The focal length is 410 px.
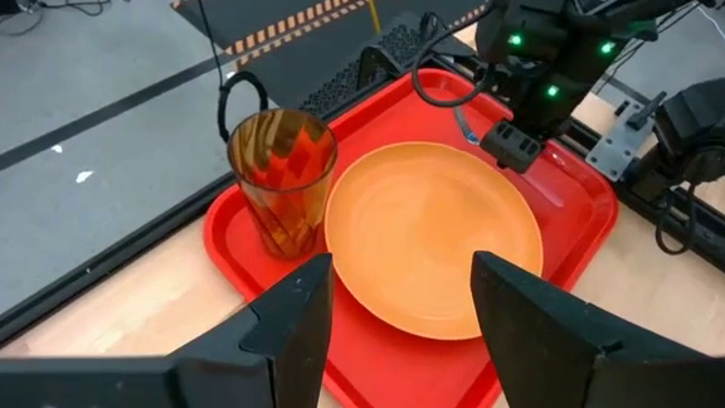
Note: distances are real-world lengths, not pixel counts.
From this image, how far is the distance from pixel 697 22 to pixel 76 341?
10.822 ft

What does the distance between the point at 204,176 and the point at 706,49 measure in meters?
2.741

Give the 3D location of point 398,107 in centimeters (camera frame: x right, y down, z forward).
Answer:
(5.3, -14.4, 60.6)

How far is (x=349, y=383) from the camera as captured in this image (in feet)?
1.281

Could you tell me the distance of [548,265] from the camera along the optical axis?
488 millimetres

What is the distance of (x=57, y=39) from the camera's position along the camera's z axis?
1.734 metres

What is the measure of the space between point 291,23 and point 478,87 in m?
1.755

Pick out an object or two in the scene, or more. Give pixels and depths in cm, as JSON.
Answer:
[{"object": "cup", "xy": [281, 178], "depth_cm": 39.8}]

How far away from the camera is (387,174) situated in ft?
1.681

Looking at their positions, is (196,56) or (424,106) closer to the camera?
(424,106)

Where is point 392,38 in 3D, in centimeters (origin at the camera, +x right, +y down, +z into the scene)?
(8.2, -46.0, 112.4)

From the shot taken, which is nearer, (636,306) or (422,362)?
(422,362)

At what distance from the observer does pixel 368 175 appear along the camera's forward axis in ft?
1.653

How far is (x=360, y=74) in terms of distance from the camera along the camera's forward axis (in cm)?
63.8

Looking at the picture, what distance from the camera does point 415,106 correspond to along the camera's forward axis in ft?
2.001

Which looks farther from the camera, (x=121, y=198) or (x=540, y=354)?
(x=121, y=198)

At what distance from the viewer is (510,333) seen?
0.082m

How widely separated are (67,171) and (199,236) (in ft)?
4.159
